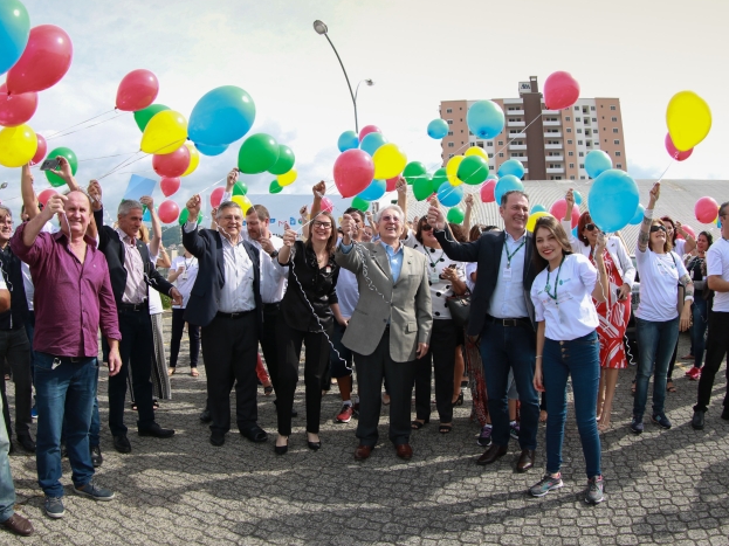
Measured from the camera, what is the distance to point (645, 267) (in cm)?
526

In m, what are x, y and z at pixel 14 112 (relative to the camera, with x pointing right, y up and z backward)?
(-2.80, 1.28, -4.60)

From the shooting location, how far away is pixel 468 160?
7570 mm

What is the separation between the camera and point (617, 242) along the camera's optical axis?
5.30 m

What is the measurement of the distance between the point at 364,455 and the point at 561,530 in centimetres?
165

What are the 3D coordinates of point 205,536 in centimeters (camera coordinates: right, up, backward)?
(-92, -152, -338)

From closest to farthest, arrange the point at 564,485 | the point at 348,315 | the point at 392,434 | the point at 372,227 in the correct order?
the point at 564,485, the point at 392,434, the point at 348,315, the point at 372,227

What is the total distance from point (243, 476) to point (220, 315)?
136cm

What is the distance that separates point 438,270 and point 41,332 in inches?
127

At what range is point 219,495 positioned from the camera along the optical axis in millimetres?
3949

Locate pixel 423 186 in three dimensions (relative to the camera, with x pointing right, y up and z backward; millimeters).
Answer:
(856, 1269, -8439)

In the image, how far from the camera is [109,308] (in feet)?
13.5

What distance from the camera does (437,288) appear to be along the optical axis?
5.33m

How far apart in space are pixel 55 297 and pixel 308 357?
1989mm

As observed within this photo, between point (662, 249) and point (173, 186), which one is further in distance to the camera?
point (173, 186)

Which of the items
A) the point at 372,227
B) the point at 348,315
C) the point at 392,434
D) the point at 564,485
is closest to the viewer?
the point at 564,485

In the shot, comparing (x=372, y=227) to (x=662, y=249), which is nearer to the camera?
(x=662, y=249)

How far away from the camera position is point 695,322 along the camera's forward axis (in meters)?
7.44

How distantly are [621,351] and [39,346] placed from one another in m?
4.59

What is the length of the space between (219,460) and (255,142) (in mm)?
3146

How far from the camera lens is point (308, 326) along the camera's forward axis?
487 cm

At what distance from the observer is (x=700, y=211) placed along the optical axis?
9270 millimetres
